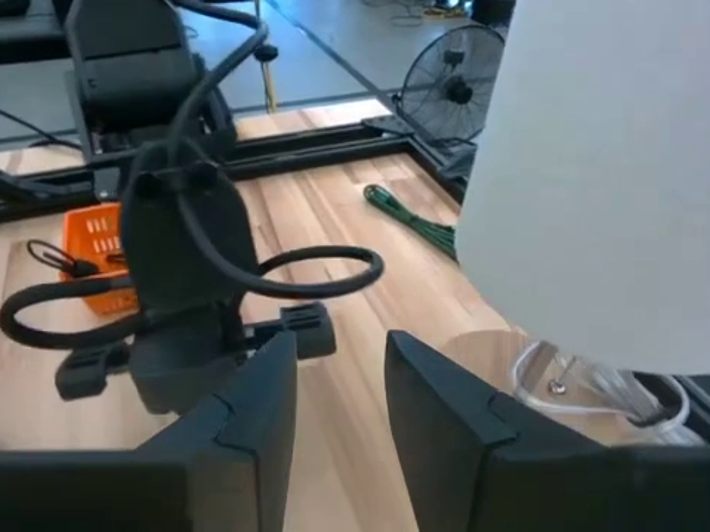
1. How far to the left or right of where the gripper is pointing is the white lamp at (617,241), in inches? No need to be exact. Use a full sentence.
Measured left/right from the fingertips, the white lamp at (617,241) sits 4 inches to the right.
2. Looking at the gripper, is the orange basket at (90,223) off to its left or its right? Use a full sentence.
To line up with the orange basket at (90,223), the gripper must shift left.
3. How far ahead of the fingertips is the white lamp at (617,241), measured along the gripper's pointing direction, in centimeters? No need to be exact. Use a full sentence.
The remaining forward travel before the fingers are even with the white lamp at (617,241) is 8 centimeters.
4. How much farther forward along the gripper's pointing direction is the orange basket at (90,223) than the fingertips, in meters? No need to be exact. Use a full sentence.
Along where the gripper points, the separation between its tips and the orange basket at (90,223) is 0.38 meters.
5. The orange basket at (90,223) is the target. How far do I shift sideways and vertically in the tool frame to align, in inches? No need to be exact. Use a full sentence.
To center the orange basket at (90,223) on the tool axis, the gripper moves 9 inches to the left and 3 inches down.
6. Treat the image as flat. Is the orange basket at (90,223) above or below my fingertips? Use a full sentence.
The orange basket at (90,223) appears above the fingertips in the image.
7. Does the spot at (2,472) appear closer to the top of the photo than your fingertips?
No.
